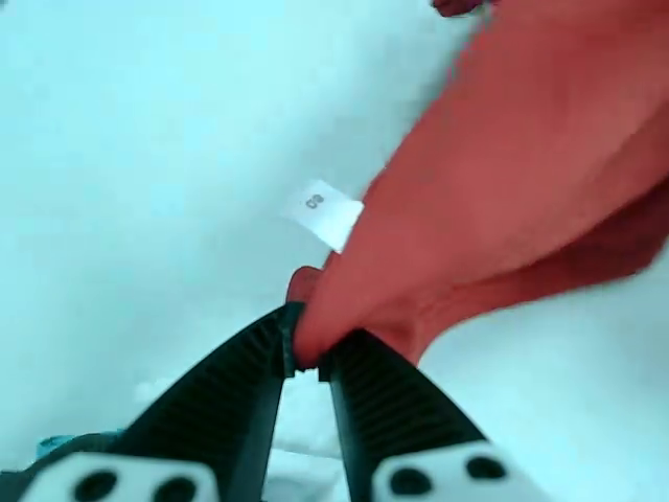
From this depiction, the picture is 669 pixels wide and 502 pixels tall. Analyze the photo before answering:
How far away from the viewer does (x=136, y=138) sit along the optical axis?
0.324 m

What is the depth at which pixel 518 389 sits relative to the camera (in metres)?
0.269

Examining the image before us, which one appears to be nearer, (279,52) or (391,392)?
(391,392)

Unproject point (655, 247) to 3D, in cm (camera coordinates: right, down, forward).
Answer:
(15.8, -0.2, 23.2)

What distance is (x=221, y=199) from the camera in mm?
309

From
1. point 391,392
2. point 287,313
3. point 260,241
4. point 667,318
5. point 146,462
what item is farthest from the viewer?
point 260,241

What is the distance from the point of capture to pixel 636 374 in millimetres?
253

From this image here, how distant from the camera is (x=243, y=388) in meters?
0.099

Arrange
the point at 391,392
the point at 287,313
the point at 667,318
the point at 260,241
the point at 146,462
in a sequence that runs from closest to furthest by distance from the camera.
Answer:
the point at 146,462
the point at 391,392
the point at 287,313
the point at 667,318
the point at 260,241

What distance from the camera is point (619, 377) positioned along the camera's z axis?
10.06 inches

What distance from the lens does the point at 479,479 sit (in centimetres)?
7.6

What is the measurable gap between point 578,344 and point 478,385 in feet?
0.193

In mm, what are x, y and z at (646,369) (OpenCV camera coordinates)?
(166, 63, 252)

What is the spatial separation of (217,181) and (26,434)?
0.250m

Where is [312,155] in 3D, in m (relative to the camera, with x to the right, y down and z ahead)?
(-0.014, -0.060, 0.292)

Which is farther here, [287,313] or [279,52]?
[279,52]

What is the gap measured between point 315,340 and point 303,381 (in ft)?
0.606

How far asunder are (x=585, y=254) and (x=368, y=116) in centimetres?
14.1

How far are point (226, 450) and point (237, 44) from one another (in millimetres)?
279

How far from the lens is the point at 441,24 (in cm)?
26.9

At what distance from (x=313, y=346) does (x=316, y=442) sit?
0.197 meters

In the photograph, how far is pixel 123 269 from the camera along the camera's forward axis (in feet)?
1.081

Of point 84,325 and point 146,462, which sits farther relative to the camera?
point 84,325
